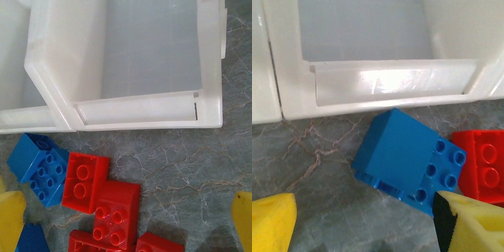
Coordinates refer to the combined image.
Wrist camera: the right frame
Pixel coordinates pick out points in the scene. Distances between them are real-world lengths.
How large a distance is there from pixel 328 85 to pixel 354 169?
0.061 metres

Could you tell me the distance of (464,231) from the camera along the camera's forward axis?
0.220 ft

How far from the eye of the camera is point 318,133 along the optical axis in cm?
12.7

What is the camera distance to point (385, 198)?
13.8cm

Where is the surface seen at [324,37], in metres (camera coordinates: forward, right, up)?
(0.132, -0.035, 0.058)

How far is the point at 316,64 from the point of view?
0.289ft

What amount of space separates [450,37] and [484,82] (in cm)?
4.5

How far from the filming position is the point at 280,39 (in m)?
0.075

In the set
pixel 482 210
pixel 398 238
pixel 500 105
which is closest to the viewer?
pixel 482 210

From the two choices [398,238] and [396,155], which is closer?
[396,155]

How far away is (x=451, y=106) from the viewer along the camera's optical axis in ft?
0.545

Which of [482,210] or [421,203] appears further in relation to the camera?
[421,203]

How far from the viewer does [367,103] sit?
0.356ft

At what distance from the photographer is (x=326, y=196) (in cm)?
12.5

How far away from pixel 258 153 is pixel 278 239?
5.7 cm

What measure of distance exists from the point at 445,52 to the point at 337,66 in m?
0.097

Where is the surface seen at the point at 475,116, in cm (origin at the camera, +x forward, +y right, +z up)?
(17.3, 7.8, 0.7)

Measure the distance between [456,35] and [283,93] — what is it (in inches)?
4.69

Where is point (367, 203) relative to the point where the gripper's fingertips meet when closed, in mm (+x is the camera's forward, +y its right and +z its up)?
(40, 0, -16)

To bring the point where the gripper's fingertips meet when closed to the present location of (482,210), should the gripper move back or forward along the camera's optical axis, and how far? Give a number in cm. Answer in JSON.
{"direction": "back", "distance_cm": 1.9}

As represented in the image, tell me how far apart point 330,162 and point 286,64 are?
0.219ft

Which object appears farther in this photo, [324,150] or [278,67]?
[324,150]

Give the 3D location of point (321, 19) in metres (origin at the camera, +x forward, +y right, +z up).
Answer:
(0.133, -0.037, 0.070)

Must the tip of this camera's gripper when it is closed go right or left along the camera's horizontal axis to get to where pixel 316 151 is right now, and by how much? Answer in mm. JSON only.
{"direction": "left", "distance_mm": 31}

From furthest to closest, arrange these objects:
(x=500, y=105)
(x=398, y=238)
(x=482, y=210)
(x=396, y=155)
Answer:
(x=500, y=105), (x=398, y=238), (x=396, y=155), (x=482, y=210)

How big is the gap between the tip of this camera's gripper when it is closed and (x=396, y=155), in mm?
31

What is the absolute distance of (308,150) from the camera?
0.124 m
